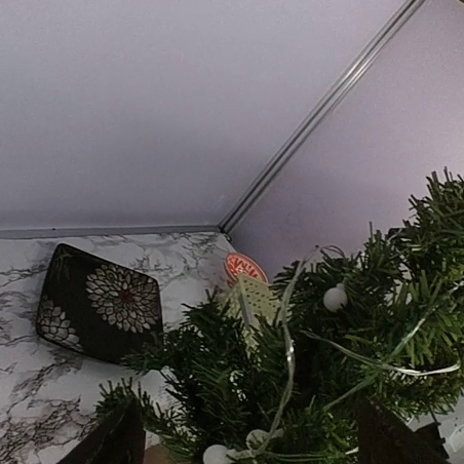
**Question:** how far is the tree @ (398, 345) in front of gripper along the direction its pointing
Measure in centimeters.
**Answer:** Estimated 5 centimeters.

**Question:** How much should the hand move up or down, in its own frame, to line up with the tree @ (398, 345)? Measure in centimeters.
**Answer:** Move the gripper 2 centimeters down.

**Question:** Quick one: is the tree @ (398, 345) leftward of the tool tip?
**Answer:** no

